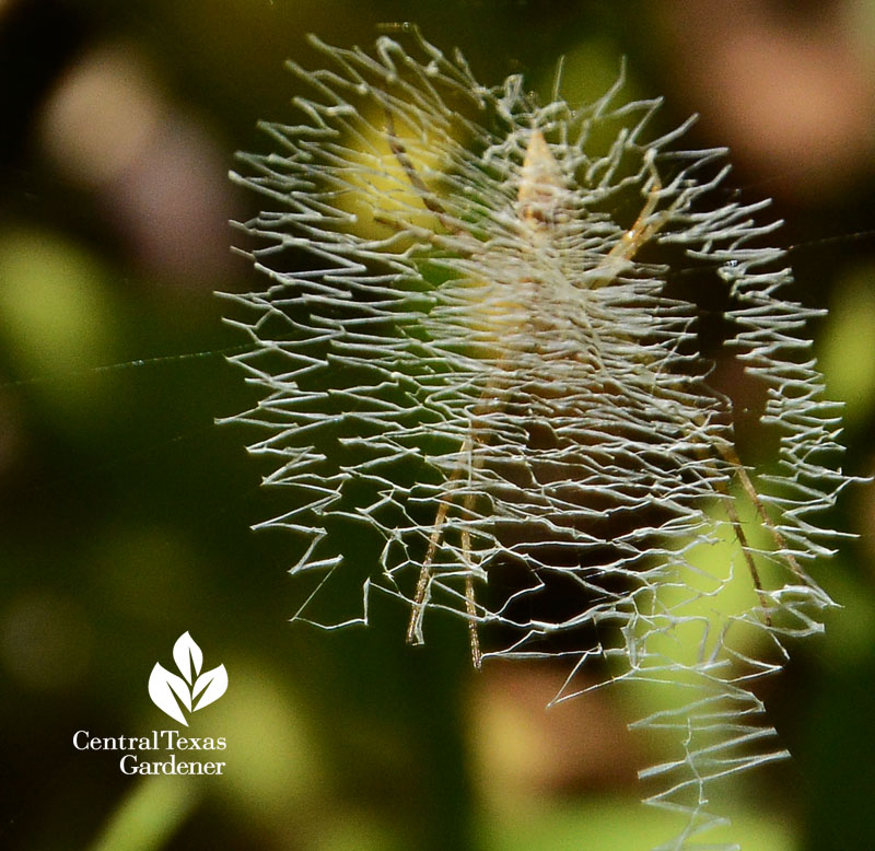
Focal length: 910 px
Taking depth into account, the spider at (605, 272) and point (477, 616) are 1 centimetre apart.
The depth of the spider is 3 centimetres.
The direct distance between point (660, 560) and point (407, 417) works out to 1 centimetre.
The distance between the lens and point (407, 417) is 3 centimetres.
